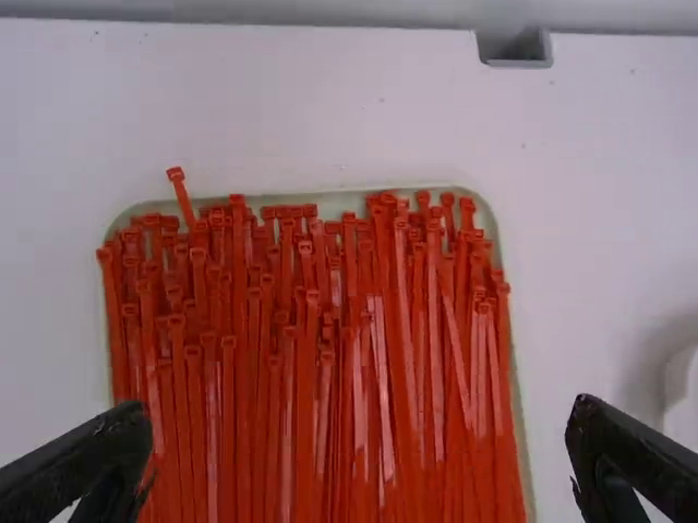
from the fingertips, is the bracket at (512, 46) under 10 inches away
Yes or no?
no
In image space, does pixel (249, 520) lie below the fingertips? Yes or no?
yes
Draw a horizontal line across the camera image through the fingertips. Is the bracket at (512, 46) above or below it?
above
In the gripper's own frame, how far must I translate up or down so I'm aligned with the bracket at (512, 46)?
up 3.2 inches
